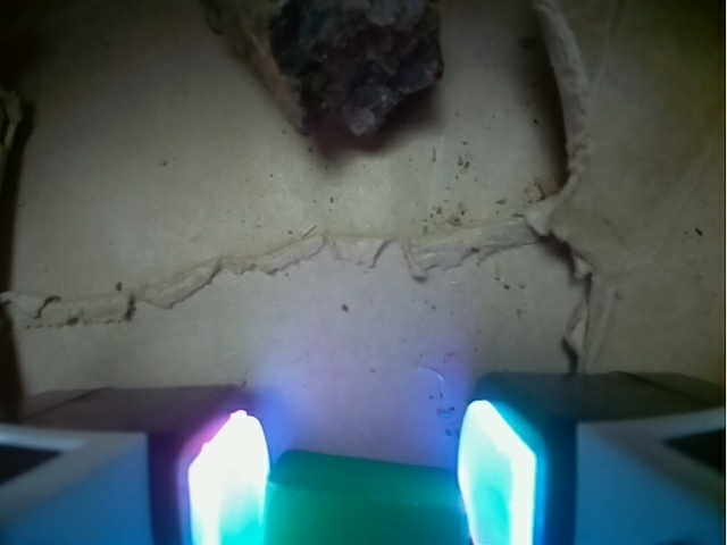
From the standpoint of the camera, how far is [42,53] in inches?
2.93

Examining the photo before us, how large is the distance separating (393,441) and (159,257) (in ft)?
0.17

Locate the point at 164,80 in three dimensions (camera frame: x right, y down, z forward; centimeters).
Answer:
(-3.5, -3.8, 7.0)

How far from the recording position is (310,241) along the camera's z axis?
6.4 cm

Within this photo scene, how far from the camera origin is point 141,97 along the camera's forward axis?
70 mm

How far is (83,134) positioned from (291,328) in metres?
0.06

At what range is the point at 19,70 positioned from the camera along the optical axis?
0.246ft

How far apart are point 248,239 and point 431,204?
32 millimetres

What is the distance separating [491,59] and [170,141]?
0.195 ft

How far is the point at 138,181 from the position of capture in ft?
0.23

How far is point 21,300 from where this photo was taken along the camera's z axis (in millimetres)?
71

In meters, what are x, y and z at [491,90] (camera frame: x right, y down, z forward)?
(0.025, -0.032, 0.063)

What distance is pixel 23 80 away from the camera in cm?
7.5

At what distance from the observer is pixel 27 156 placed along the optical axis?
0.07 metres

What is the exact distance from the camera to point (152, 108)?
0.07 metres

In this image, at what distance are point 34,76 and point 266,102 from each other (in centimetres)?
5.6

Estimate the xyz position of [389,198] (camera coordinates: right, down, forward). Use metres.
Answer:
(0.007, -0.013, 0.063)

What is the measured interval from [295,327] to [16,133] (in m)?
0.07
